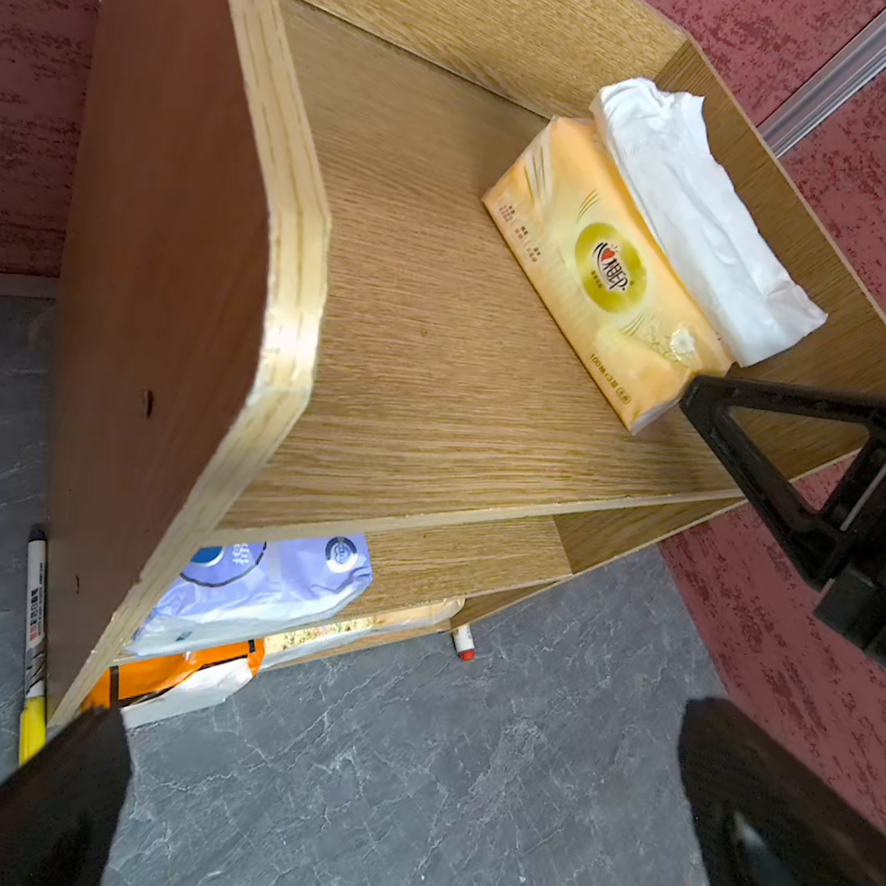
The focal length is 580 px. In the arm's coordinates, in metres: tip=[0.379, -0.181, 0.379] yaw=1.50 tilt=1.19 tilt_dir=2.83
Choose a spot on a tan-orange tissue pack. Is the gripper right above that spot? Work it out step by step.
Tan-orange tissue pack: pixel (598, 281)
Where the gripper would land: (88, 834)
Gap right in the picture ≈ 0.106 m
Gap up in the picture ≈ 0.175 m
Picture right, in the arm's axes = (cos(yaw), sin(yaw)) = (cos(1.50), sin(1.50)) = (0.071, 0.997)
Picture up, in the arm's axes = (-sin(yaw), cos(yaw)) = (-0.997, 0.071)
Move = gap right × picture right + gap up × picture up = 0.106 × (0.071, 0.997) + 0.175 × (-0.997, 0.071) = (-0.167, 0.118) m
Goal = tip + move = (0.379, -0.181) + (-0.167, 0.118) = (0.212, -0.063) m
Distance to move = √((-0.167)² + 0.118²) = 0.204 m
Lined up (within 0.02 m)? 0.204 ≥ 0.02, so no
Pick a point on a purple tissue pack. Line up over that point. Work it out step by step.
Purple tissue pack: pixel (264, 582)
Where the gripper would land: (88, 834)
Gap right in the picture ≈ 0.016 m
Gap up in the picture ≈ 0.072 m
Picture right, in the arm's axes = (cos(yaw), sin(yaw)) = (cos(1.50), sin(1.50)) = (0.071, 0.997)
Picture up, in the arm's axes = (-sin(yaw), cos(yaw)) = (-0.997, 0.071)
Move = gap right × picture right + gap up × picture up = 0.016 × (0.071, 0.997) + 0.072 × (-0.997, 0.071) = (-0.071, 0.021) m
Goal = tip + move = (0.379, -0.181) + (-0.071, 0.021) = (0.308, -0.160) m
Distance to move = √((-0.071)² + 0.021²) = 0.074 m
Lined up to begin with (within 0.02 m)? 0.074 ≥ 0.02, so no
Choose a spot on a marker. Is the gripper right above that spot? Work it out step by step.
Marker: pixel (34, 615)
Where the gripper would land: (88, 834)
Gap right in the picture ≈ -0.067 m
Gap up in the picture ≈ 0.107 m
Picture right, in the arm's axes = (cos(yaw), sin(yaw)) = (cos(1.50), sin(1.50)) = (0.071, 0.997)
Picture up, in the arm's axes = (-sin(yaw), cos(yaw)) = (-0.997, 0.071)
Move = gap right × picture right + gap up × picture up = -0.067 × (0.071, 0.997) + 0.107 × (-0.997, 0.071) = (-0.111, -0.059) m
Goal = tip + move = (0.379, -0.181) + (-0.111, -0.059) = (0.268, -0.240) m
Distance to move = √((-0.111)² + (-0.059)²) = 0.126 m
Lined up (within 0.02 m)? 0.126 ≥ 0.02, so no
